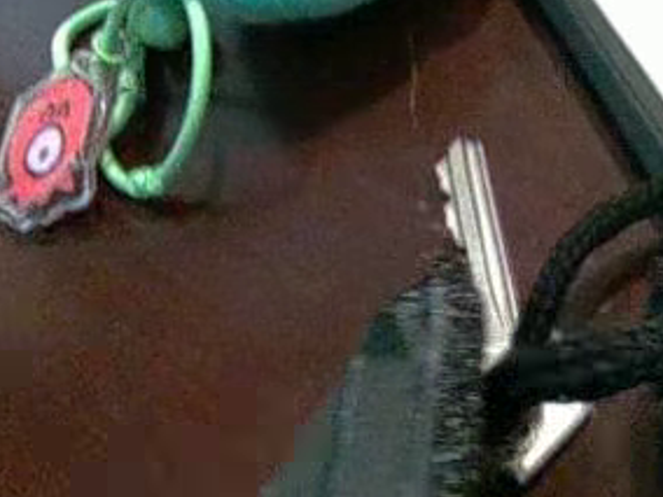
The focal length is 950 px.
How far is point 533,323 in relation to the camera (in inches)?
3.96

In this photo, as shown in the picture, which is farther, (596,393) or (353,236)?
(353,236)

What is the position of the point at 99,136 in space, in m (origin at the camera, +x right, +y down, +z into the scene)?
(-0.042, -0.021, 0.178)

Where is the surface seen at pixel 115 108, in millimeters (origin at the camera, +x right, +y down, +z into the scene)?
(-41, -27, 185)

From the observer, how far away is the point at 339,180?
0.523 ft

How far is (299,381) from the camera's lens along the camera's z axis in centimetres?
14.4

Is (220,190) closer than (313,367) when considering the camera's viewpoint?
No

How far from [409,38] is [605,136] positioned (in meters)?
0.045

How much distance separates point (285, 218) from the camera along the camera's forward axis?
0.161m

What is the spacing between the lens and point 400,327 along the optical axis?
0.293 ft

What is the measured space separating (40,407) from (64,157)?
0.046 metres

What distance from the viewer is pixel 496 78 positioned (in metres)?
0.155

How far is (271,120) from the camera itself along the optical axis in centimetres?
17.3

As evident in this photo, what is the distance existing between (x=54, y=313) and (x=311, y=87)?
6.0 centimetres

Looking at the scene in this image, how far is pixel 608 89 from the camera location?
13.8 cm

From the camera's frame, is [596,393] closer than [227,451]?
Yes

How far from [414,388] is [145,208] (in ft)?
0.345

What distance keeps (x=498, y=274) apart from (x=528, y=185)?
0.016m

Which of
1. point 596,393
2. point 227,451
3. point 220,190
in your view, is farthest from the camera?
point 220,190

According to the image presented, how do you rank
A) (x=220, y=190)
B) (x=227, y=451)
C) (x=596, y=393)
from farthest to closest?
(x=220, y=190)
(x=227, y=451)
(x=596, y=393)

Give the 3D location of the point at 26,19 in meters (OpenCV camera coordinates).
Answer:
(-0.069, -0.053, 0.224)

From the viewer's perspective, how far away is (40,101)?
19.1 cm

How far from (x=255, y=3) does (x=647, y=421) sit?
0.095m
